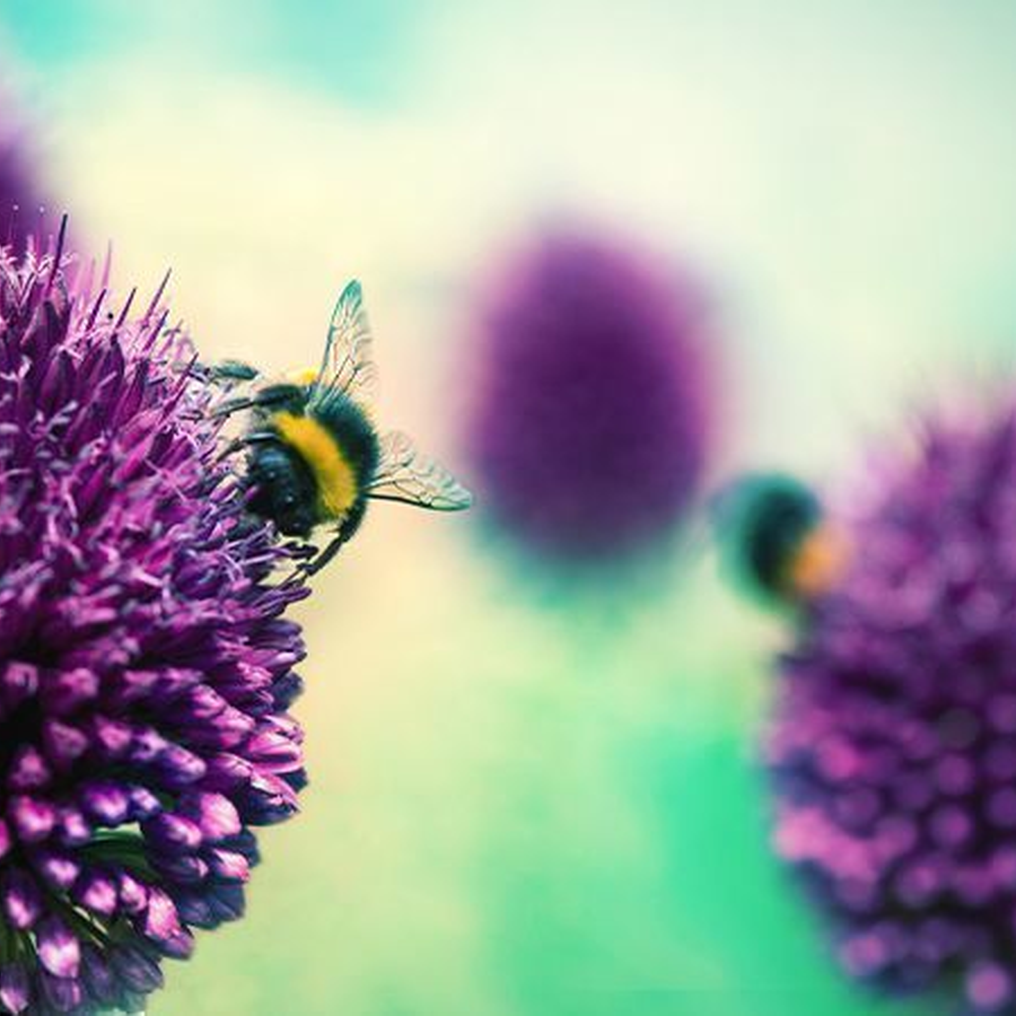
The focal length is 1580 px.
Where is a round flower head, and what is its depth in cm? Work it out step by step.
Position in the image: (588, 400)
Endpoints: (585, 235), (590, 561)
Apparent size = √((590 − 585)² + (561 − 235)²) = 326 px
Physical size ≈ 3.5 cm
Depth = focal length × physical size / apparent size = 1580 × 3.5 / 326 = 17.0 cm
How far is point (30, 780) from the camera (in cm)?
6.9
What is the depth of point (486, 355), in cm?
16.8
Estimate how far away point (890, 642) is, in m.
0.117
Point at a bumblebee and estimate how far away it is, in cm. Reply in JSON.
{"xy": [328, 441], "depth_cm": 8.6}
